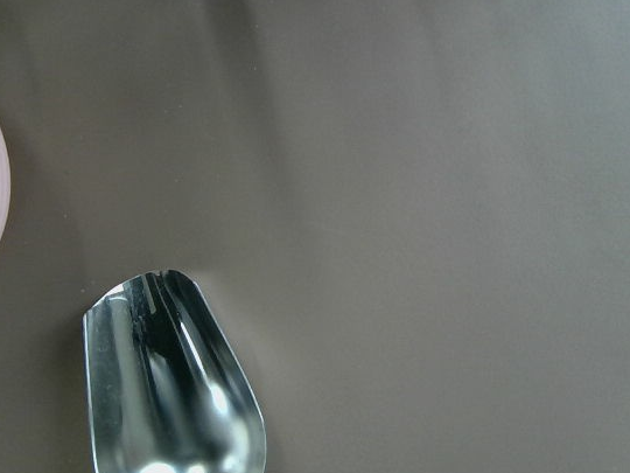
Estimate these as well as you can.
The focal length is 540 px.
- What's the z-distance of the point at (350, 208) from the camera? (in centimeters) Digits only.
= 33.3
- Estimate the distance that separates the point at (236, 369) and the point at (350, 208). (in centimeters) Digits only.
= 11.9
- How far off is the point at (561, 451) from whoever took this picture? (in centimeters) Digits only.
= 34.5
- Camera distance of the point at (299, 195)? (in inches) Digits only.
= 13.1
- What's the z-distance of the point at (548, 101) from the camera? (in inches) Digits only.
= 13.0
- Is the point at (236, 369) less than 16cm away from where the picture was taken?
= no
